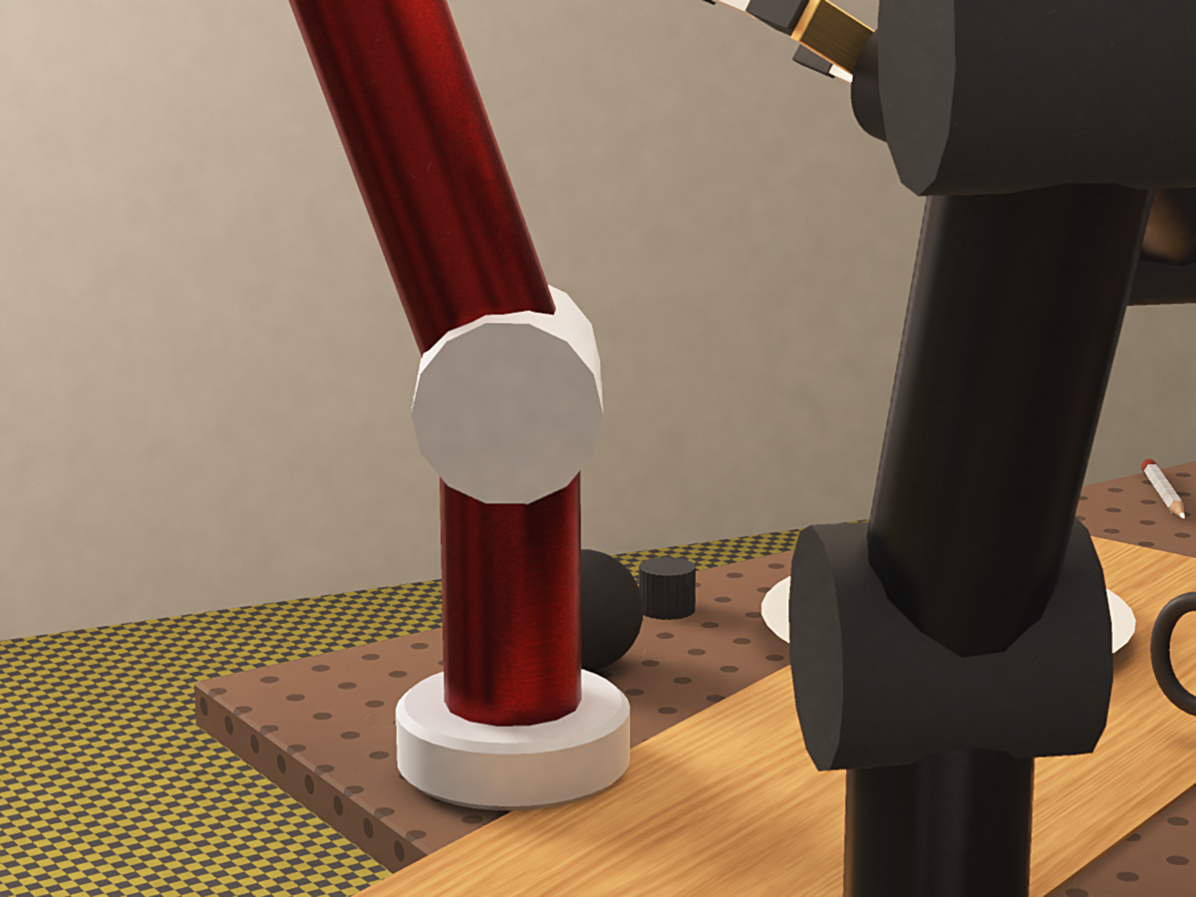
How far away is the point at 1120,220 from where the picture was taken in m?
0.83

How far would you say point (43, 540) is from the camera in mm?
3920

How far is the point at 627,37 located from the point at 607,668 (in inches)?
106.39

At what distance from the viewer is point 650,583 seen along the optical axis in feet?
5.07

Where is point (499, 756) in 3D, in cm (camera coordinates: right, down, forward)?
(-4.7, 14.7, 127.7)

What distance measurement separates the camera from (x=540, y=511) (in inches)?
50.07

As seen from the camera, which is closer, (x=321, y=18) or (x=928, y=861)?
(x=928, y=861)

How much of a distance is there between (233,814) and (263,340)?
2.891ft

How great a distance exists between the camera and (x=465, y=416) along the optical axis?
4.065 feet

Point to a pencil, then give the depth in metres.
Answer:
[1163,487], 1.758 metres

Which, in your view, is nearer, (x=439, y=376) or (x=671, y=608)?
(x=439, y=376)

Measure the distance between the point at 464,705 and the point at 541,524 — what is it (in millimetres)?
101

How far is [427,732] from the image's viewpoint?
1295 millimetres

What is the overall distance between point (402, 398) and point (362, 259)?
8.97 inches

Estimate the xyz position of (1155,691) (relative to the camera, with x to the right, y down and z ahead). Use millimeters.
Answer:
(298, 130, 1434)

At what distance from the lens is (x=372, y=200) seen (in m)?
1.24

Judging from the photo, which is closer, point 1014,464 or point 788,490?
point 1014,464

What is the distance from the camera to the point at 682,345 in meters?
4.25
